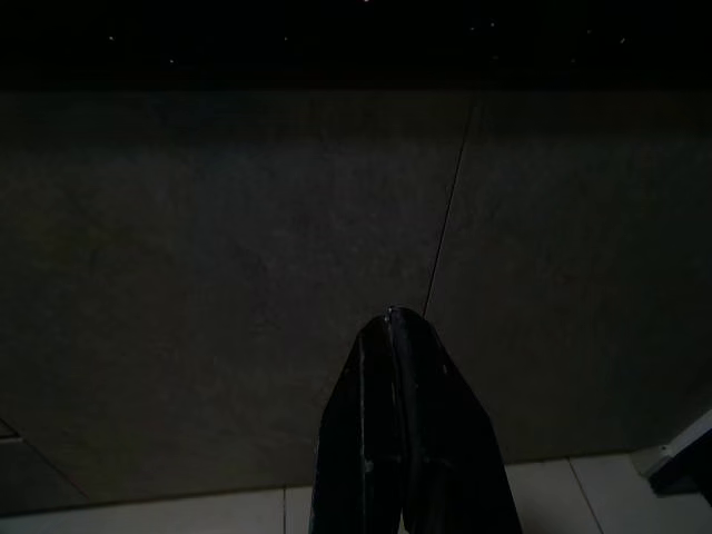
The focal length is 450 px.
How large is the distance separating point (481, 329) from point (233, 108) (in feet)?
1.150

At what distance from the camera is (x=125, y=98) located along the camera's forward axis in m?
0.285

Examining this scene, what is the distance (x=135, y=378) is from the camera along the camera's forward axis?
1.585 feet

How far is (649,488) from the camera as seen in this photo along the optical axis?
83.0 cm

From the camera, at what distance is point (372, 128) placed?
1.055 ft

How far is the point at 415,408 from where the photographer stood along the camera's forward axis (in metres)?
0.072

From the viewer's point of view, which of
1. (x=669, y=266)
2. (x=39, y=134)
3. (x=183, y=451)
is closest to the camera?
(x=39, y=134)

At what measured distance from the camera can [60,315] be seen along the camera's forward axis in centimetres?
40.8

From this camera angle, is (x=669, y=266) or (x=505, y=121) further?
(x=669, y=266)

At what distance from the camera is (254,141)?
12.47 inches

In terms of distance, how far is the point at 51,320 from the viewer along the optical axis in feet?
1.353

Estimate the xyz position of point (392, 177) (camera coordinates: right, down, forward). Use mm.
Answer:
(32, -66, 352)

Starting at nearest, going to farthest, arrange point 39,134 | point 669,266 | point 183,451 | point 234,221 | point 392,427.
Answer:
point 392,427 → point 39,134 → point 234,221 → point 669,266 → point 183,451

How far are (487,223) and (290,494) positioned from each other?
2.091 feet

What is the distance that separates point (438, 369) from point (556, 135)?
12.70 inches

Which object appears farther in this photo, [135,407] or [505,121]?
[135,407]

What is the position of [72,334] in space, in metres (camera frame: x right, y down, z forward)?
(-0.264, 0.069, 0.427)

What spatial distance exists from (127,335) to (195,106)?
252mm

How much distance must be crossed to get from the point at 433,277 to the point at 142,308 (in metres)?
0.274

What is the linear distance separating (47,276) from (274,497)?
58.8 centimetres

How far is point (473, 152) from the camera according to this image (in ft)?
1.135

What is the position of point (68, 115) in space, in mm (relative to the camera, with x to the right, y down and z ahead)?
(-182, -95, 289)

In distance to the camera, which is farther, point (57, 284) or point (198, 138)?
point (57, 284)
